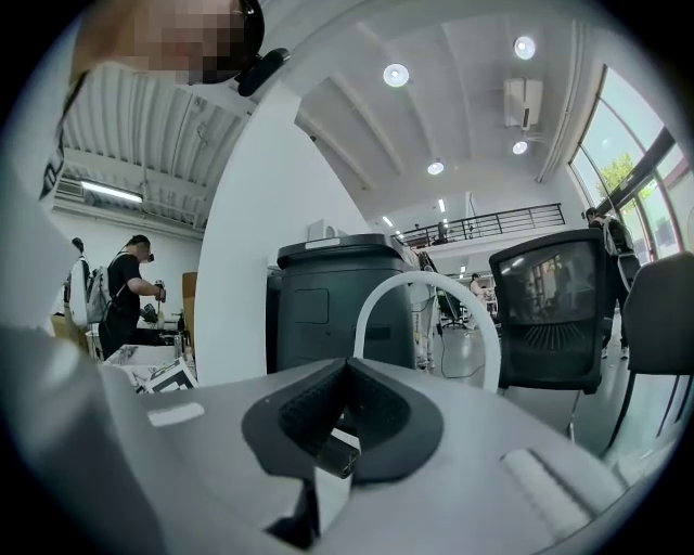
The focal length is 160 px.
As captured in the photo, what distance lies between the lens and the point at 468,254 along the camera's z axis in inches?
192.91

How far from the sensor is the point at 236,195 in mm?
543

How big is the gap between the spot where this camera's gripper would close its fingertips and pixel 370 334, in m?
0.429

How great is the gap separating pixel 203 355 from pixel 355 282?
0.598 metres

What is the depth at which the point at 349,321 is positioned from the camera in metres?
0.528

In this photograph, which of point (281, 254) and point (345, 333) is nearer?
point (345, 333)

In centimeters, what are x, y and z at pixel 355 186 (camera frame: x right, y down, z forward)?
(34.7, -383.1, 648.7)

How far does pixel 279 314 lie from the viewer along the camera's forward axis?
638 millimetres

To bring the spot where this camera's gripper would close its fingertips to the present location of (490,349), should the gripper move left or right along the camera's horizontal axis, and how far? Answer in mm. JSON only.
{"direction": "right", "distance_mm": 135}

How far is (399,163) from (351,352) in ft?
22.373

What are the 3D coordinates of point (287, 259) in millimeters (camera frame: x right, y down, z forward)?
(-229, -66, 613)

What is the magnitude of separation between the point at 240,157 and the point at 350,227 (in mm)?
2453

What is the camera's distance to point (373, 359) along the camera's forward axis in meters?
0.487

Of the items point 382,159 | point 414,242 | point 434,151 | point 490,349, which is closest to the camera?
point 490,349

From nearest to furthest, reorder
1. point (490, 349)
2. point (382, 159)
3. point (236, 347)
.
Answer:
point (490, 349), point (236, 347), point (382, 159)

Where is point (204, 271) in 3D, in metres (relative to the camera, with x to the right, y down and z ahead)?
(-0.548, -0.019, 0.514)

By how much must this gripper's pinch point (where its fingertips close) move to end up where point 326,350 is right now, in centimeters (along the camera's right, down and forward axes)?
(-6.1, 20.0, 42.1)

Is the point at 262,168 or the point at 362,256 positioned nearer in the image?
the point at 362,256

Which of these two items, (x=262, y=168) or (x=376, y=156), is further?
(x=376, y=156)

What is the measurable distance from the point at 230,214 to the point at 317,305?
0.480m

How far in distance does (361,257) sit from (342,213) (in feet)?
8.093

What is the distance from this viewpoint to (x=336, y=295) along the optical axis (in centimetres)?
55.4

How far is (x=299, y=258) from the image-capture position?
0.599 m

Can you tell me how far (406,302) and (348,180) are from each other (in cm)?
689.2

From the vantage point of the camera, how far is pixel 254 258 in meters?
0.592

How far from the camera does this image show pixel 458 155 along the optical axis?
4438 mm

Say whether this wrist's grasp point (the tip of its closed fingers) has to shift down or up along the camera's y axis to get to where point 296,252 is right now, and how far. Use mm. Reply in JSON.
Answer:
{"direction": "up", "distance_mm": 141}
